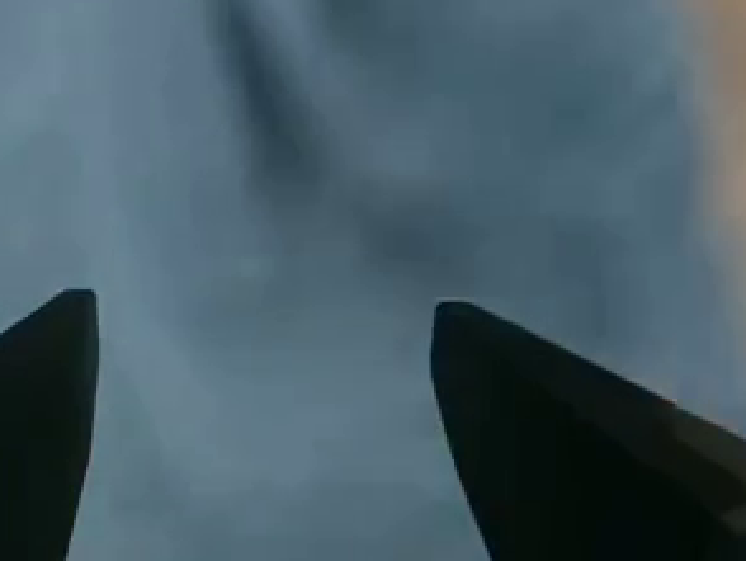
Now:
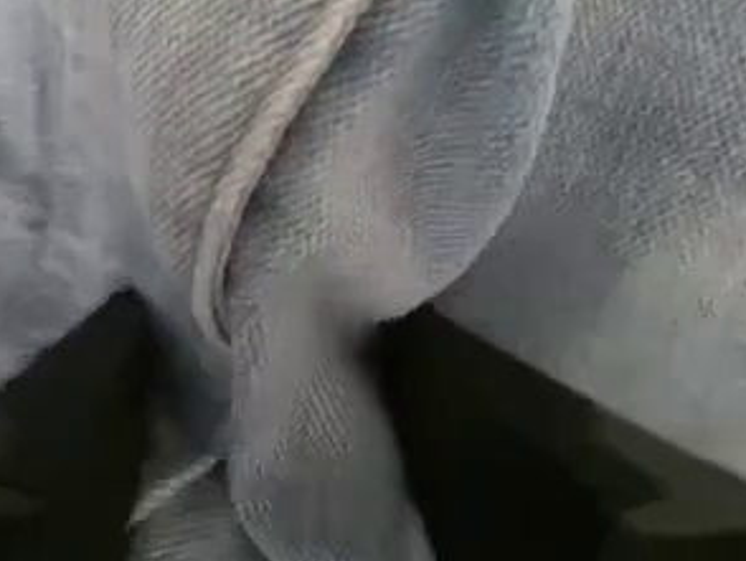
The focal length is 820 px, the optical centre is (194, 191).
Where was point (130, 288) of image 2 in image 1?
on the gripper
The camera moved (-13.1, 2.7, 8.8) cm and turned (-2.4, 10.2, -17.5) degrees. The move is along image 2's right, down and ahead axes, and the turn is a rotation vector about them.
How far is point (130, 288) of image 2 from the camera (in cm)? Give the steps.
Match in image 1: it moves with the camera, so can't triangulate
Depth by eye ≈ 9.7 cm
